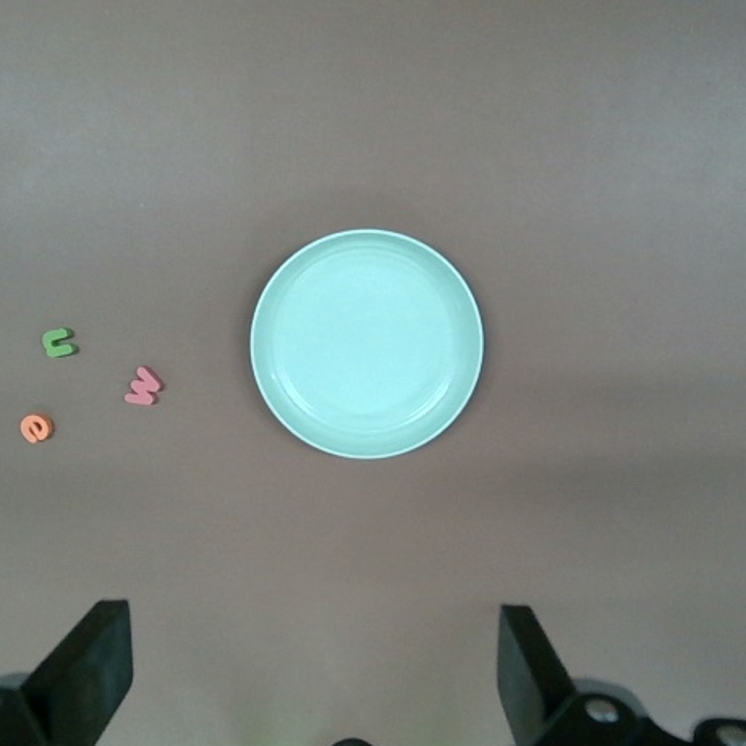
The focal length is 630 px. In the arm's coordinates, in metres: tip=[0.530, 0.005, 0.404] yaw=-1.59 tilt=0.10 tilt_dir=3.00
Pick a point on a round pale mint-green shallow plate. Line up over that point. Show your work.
Round pale mint-green shallow plate: at (366, 335)
Going straight down, the gripper lands at: (350, 361)
Offset right in the picture ~ 0.015 m
Offset up in the picture ~ 0.023 m
Picture right, in the arm's axes = (cos(yaw), sin(yaw)) = (cos(-1.59), sin(-1.59)) = (-0.019, -1.000)
Picture up, in the arm's axes = (-sin(yaw), cos(yaw)) = (1.000, -0.019)
Move = offset right * picture right + offset up * picture up = 0.015 * (-0.019, -1.000) + 0.023 * (1.000, -0.019) = (0.023, -0.015) m
Target = tip + move = (0.530, 0.005) + (0.023, -0.015) = (0.553, -0.010) m
Distance to move = sqrt(0.023**2 + (-0.015)**2) = 0.027 m
Lined up to begin with (within 0.02 m)? 0.027 >= 0.02, so no
